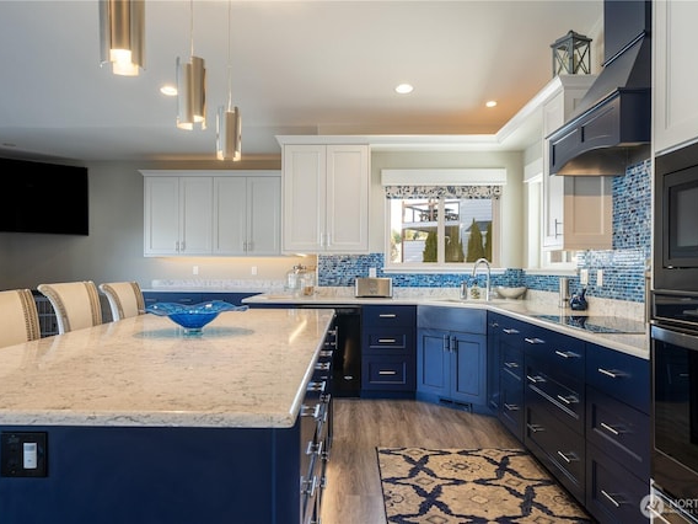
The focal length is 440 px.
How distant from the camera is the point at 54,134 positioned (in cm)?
500

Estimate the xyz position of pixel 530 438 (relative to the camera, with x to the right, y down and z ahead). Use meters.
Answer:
(1.07, 1.04, 2.59)

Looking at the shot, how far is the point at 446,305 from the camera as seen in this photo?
146 inches

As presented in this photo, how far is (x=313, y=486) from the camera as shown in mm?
1498

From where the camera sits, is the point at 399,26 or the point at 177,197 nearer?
the point at 399,26

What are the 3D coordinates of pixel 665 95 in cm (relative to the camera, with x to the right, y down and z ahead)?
(112, -59, 153)

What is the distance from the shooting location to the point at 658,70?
1583 mm

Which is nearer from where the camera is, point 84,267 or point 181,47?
point 181,47

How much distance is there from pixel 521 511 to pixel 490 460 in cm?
56

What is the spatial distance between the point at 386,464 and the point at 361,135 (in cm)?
297

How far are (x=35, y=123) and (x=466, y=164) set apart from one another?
452cm

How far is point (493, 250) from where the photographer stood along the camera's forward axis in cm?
450

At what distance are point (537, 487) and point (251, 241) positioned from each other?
420 centimetres

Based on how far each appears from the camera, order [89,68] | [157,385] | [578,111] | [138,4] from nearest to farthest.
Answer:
1. [157,385]
2. [138,4]
3. [578,111]
4. [89,68]

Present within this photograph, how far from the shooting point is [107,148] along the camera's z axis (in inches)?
216

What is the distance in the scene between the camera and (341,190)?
14.1 ft

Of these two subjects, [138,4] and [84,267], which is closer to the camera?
[138,4]

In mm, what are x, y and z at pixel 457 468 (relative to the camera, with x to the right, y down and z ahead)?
(628, 1186, 2536)

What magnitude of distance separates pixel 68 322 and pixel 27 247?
4.77 metres

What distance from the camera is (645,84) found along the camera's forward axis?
187cm

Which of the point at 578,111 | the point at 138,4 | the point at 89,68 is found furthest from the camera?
the point at 89,68

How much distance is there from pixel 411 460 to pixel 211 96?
3.43 meters

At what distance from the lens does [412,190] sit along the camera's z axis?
4.55m
